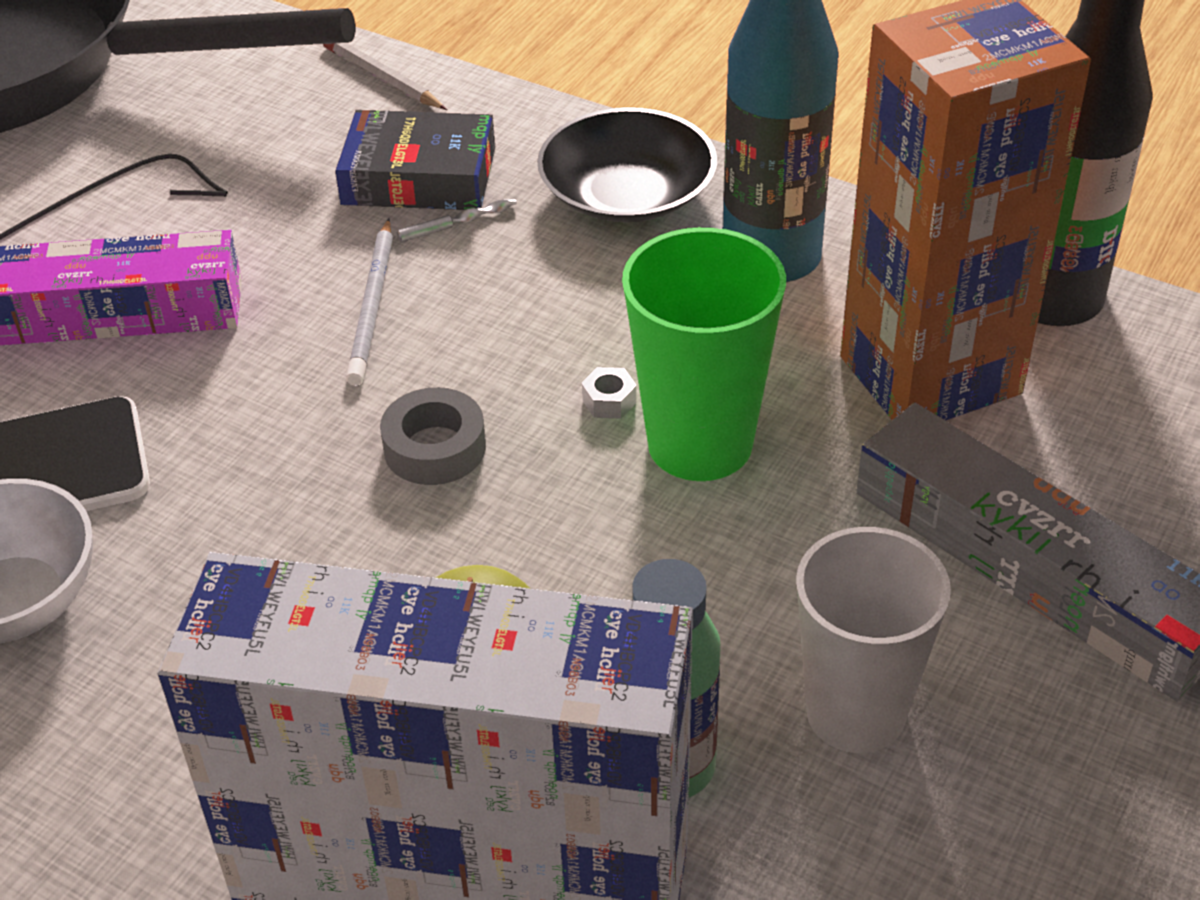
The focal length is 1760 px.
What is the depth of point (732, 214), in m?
1.013
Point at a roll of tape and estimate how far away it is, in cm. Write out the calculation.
Pixel: (437, 456)
Edges: (382, 443), (484, 428)
Size in pixels = √((484 - 382)² + (443 - 428)²) = 103 px
Physical size ≈ 5.4 cm
Distance = focal length · physical size / size in pixels = 1760 · 5.4 / 103 = 92.3 cm
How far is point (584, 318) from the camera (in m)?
1.014
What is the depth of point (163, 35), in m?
1.151
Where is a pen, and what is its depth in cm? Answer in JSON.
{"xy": [369, 306], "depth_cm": 101.1}
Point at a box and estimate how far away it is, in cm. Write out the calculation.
Pixel: (416, 160)
Edges: (340, 156), (491, 162)
Size in pixels = √((491 - 340)² + (162 - 156)²) = 151 px
Physical size ≈ 9.3 cm
Distance = focal length · physical size / size in pixels = 1760 · 9.3 / 151 = 108.4 cm
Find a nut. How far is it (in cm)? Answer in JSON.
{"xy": [609, 401], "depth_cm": 94.6}
